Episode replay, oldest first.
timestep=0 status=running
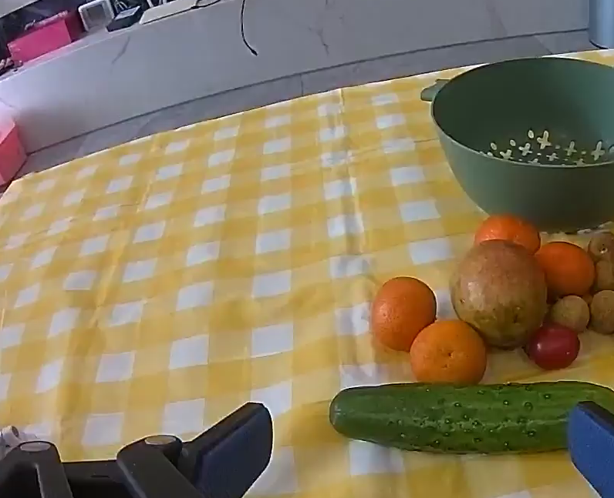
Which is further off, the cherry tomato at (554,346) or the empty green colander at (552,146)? The empty green colander is the farther one.
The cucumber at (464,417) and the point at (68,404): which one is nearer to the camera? That would be the cucumber at (464,417).
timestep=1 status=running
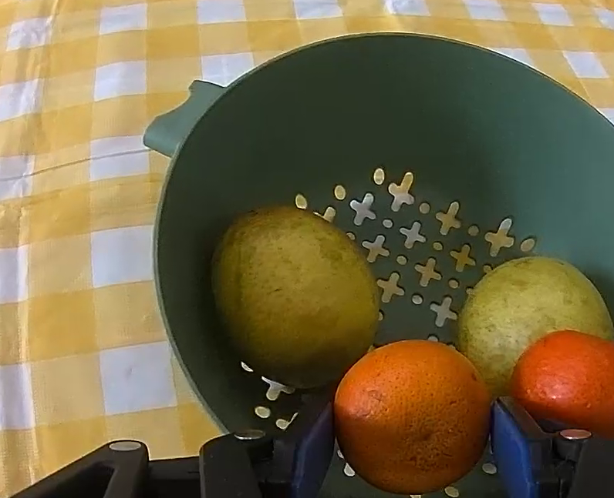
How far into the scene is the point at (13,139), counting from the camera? Maybe 28.0 cm.
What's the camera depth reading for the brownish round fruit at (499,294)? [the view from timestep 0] 31.5 cm, roughly.
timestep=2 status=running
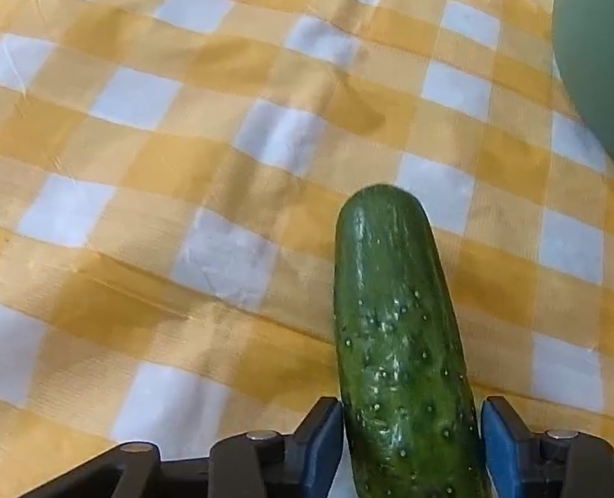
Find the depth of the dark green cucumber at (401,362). Somewhere near 13.5 cm.
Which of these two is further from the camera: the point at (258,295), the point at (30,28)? The point at (30,28), by depth.
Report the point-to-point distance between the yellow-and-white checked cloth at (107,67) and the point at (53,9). Just about 5.3 cm.
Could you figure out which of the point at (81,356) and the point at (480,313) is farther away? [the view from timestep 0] The point at (81,356) is further away.
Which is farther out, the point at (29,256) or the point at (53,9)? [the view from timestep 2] The point at (53,9), by depth.
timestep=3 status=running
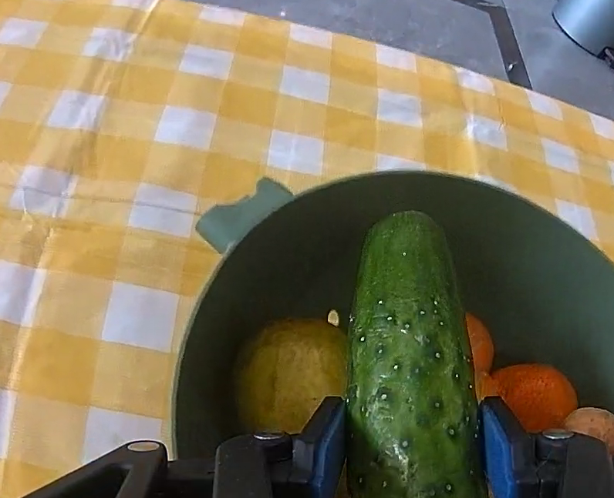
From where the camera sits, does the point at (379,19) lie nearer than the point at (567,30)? yes
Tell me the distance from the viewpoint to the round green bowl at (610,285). 21.7 cm, roughly.
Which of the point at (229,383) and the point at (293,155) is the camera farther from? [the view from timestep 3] The point at (293,155).
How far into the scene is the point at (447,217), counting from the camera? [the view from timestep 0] Around 46.0 cm.
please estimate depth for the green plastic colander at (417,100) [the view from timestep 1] Roughly 24.6 cm.
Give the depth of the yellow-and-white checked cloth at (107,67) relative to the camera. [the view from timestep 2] The camera is 22.3 cm from the yellow-and-white checked cloth at (107,67).
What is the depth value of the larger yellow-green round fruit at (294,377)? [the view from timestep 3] Roughly 18.0 cm.
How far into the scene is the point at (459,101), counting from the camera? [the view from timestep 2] 24.0 cm, roughly.
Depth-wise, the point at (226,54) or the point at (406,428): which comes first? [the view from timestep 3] The point at (406,428) is closest.
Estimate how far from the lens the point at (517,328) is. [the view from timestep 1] 19.4 cm.
